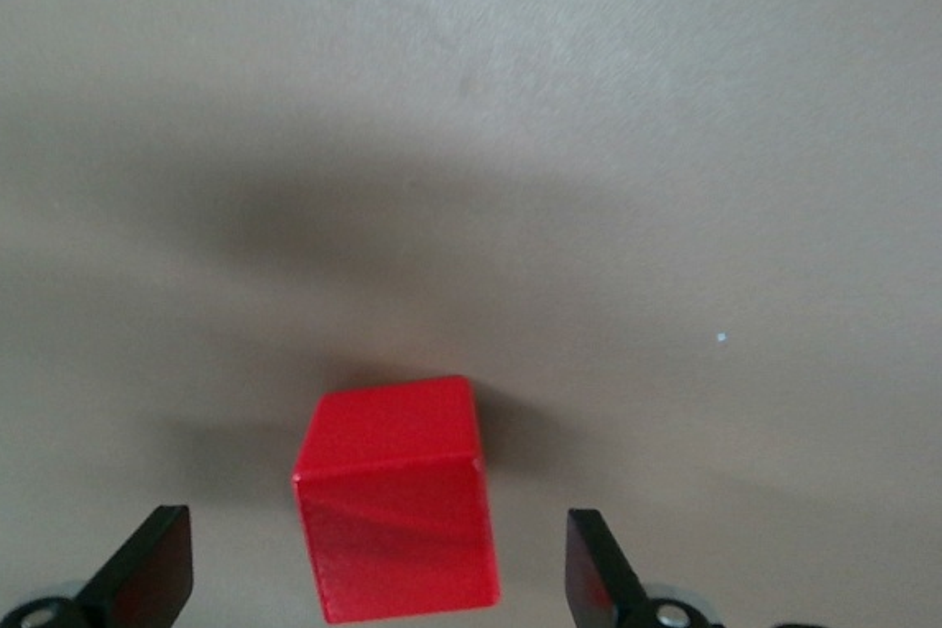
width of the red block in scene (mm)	46
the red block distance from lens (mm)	157
